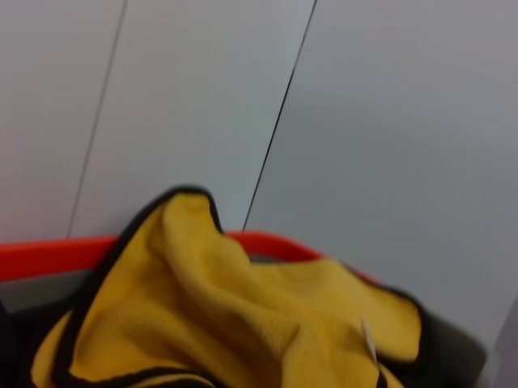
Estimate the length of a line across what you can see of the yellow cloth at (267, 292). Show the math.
Actual size ≈ 25.2 cm
Endpoints: (101, 286), (404, 298)
Apparent size = √((404 − 101)² + (298 − 286)²) = 303 px
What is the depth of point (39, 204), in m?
0.380
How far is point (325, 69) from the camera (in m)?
0.702
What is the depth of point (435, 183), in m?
0.674
